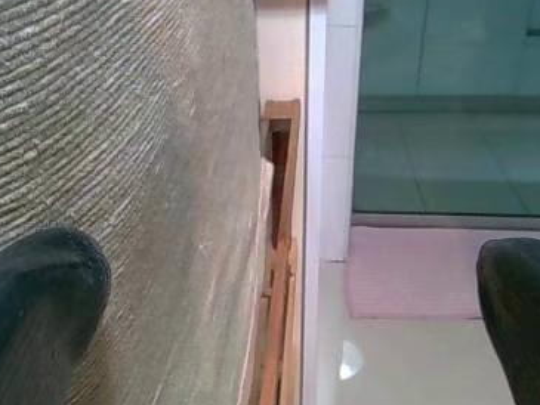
- Tell me how far into the scene the point at x=182, y=358 sits, measured from the camera.
- 18 centimetres
- The beige woven cover at pixel x=59, y=65 — depth?
- 10 centimetres
- Check: the point at x=67, y=3 nearer than 4.8 centimetres to camera?
- Nope
